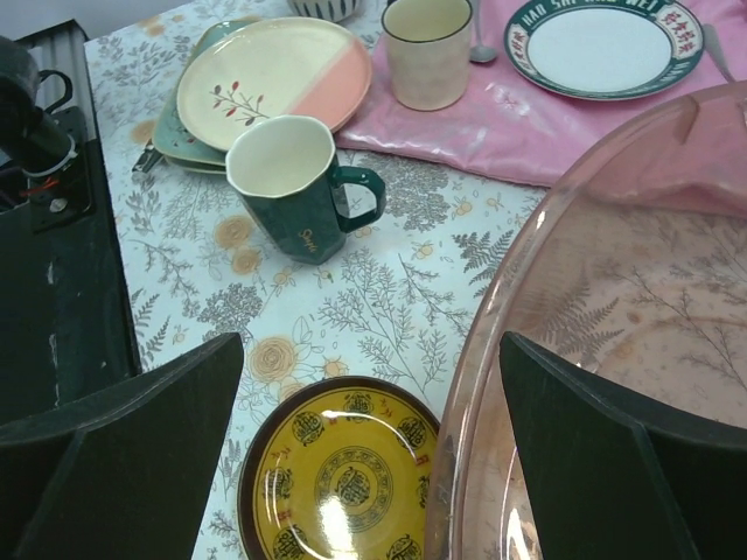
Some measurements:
Q1. In the camera view, which side of the mug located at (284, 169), right or left, faces away from the gripper?
A1. Left

Q2. If the gripper's shell got scuffed by the mug, which side, right or left in the camera's view, would the scuff least likely be on?
A2. Right

